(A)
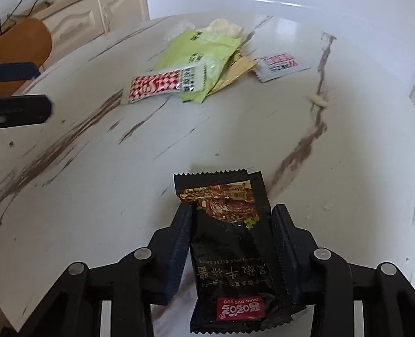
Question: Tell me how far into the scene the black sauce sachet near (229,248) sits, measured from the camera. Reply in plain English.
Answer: The black sauce sachet near (229,248) sits 0.095 m from the camera.

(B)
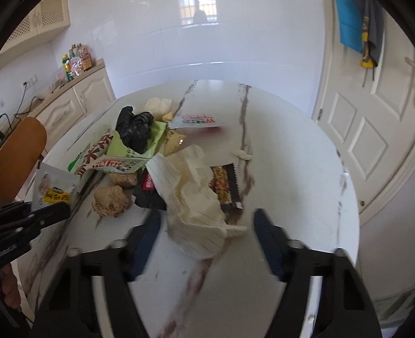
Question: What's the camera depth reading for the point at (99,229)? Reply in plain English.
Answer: The depth at the point at (99,229) is 0.123 m.

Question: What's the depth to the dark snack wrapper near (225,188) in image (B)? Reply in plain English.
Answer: By my estimate, the dark snack wrapper near (225,188) in image (B) is 0.136 m from the camera.

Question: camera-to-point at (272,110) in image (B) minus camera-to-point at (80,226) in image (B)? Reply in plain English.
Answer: The extra depth of the point at (272,110) in image (B) over the point at (80,226) in image (B) is 0.095 m.

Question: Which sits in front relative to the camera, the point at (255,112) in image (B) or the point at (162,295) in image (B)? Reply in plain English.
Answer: Of the point at (162,295) in image (B) and the point at (255,112) in image (B), the one nearer the lens is the point at (162,295) in image (B).

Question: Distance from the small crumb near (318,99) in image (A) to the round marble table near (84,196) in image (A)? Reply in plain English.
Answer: Measured point to point, the round marble table near (84,196) in image (A) and the small crumb near (318,99) in image (A) are 0.194 m apart.

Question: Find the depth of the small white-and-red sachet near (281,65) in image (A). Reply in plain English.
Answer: The camera is separated from the small white-and-red sachet near (281,65) in image (A) by 0.201 m.

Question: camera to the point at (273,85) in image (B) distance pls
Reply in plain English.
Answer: The z-distance from the camera to the point at (273,85) in image (B) is 0.956 m.

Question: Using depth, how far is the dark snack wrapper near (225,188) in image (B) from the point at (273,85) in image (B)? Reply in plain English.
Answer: The distance from the dark snack wrapper near (225,188) in image (B) to the point at (273,85) in image (B) is 1.091 m.

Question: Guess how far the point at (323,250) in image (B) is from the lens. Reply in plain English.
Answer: From where the picture was taken, the point at (323,250) in image (B) is about 0.089 m away.

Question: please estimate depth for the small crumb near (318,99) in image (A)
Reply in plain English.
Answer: Looking through the camera, the small crumb near (318,99) in image (A) is about 0.172 m away.

